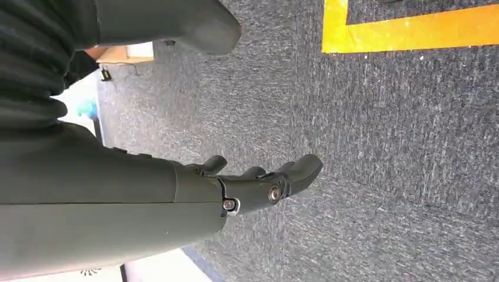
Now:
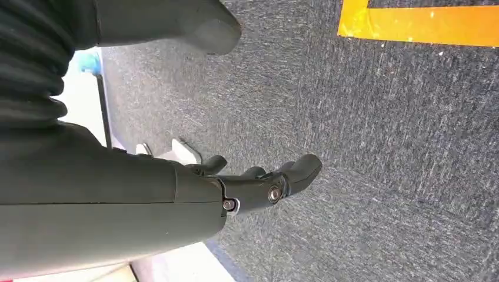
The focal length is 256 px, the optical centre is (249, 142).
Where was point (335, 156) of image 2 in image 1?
[334, 170]
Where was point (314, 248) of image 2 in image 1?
[326, 270]
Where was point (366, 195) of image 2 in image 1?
[372, 205]
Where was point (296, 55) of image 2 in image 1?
[285, 76]
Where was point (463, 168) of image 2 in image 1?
[463, 165]
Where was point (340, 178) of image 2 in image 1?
[343, 192]
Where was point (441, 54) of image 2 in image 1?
[421, 58]
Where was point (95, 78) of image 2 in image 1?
[92, 121]
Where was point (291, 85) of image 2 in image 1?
[283, 105]
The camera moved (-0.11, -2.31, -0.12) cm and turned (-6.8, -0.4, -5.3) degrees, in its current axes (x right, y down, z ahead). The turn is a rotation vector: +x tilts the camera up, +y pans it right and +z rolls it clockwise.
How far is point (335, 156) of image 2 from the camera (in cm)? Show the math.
Match in image 1: (334, 170)
Lens distortion: small
Without the rotation = (334, 170) rotated by (6.8, 0.4, 5.3) degrees = (334, 147)
Disparity in y = 147 - 156 = -9 px, too small to triangulate
Depth by eye: about 64.4 cm
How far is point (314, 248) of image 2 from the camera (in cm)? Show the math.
Match in image 1: (326, 270)
Lens distortion: small
Without the rotation = (326, 270) rotated by (6.8, 0.4, 5.3) degrees = (314, 240)
Disparity in y = 240 - 248 = -8 px, too small to triangulate
Depth by eye: about 76.1 cm
